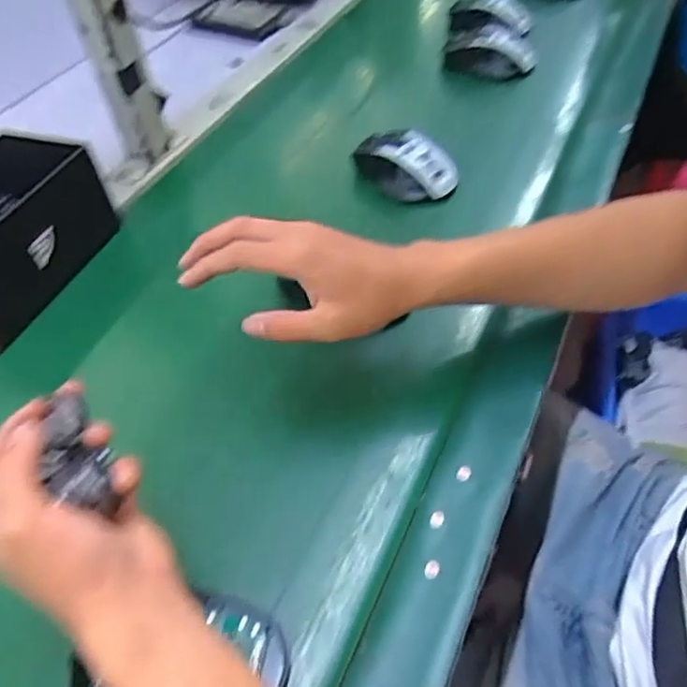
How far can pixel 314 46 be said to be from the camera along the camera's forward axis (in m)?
0.884

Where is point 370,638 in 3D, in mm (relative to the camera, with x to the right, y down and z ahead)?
(15, 165, 343)

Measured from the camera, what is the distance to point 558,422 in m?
0.590

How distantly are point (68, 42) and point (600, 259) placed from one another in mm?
692

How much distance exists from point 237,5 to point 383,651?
92.7cm

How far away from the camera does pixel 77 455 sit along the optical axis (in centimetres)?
34.0

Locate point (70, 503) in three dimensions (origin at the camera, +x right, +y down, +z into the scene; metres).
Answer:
(-0.131, 0.077, 0.295)

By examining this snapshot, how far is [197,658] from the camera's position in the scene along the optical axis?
0.944 feet

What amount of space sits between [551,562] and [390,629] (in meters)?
0.226

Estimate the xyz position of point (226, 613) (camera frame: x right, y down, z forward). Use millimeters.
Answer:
(-68, 156, 356)

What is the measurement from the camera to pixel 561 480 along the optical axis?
1.814 feet

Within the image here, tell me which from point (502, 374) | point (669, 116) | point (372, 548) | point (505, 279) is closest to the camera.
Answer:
point (372, 548)

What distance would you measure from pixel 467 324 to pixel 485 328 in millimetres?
15

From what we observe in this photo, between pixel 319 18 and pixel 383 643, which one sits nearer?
pixel 383 643

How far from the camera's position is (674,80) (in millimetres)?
927

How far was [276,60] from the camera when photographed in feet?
2.789

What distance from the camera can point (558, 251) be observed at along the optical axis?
429 mm

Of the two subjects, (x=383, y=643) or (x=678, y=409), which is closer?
(x=383, y=643)

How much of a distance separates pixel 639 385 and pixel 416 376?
0.544 metres

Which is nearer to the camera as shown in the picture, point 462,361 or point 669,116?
point 462,361

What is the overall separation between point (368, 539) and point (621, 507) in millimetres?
274

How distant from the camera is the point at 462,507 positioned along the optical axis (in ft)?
1.298

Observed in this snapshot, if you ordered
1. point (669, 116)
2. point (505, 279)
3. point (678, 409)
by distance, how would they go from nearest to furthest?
1. point (505, 279)
2. point (678, 409)
3. point (669, 116)
